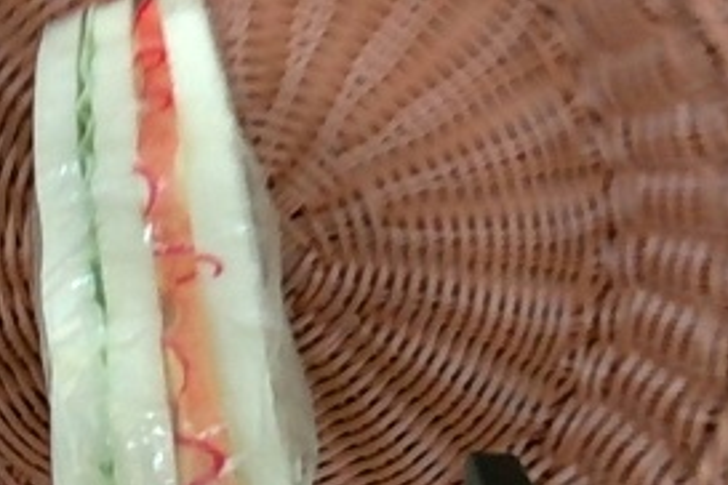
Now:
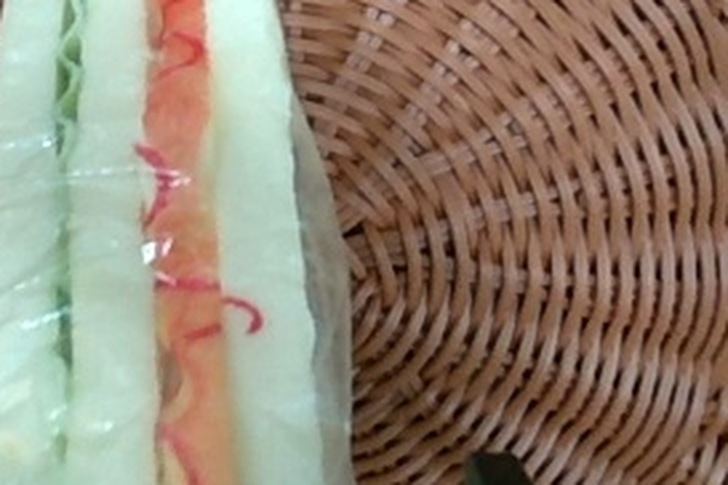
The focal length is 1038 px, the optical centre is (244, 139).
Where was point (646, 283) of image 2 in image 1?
[512, 232]
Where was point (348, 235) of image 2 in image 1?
[293, 217]
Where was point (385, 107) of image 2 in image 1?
[309, 124]
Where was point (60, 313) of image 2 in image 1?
[94, 275]
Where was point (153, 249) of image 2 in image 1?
[150, 230]
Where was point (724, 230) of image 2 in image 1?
[566, 188]
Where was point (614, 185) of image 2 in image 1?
[478, 163]
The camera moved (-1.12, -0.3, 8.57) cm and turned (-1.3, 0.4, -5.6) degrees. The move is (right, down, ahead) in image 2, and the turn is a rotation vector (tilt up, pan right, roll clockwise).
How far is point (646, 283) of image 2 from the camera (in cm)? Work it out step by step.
Match in image 1: (512, 232)
Lens distortion: small
Corrected for the turn = (512, 232) rotated by (1.3, -0.4, 5.6) degrees = (495, 233)
Shift in x = 495 - 646 = -151 px
Pixels from centre = 495 - 244 = 251 px
Depth = (focal length · move right - pixels from centre · move ahead) / shift = (1038 · (-1.12) - 251 · 8.57) / (-151) = (-1162.56 - 2151.07) / (-151) = -3313.63 / (-151) = 21.9 cm
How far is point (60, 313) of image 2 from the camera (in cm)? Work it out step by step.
Match in image 1: (94, 275)
Lens distortion: small
Corrected for the turn = (94, 275) rotated by (1.3, -0.4, 5.6) degrees = (76, 236)
Shift in y = 236 - 313 = -77 px
Pixels from centre = 236 - 139 = 97 px
Depth = (focal length · move down - pixels from centre · move ahead) / shift = (1038 · (-0.3) - 97 · 8.57) / (-77) = (-311.4 - 831.29) / (-77) = -1142.69 / (-77) = 14.8 cm
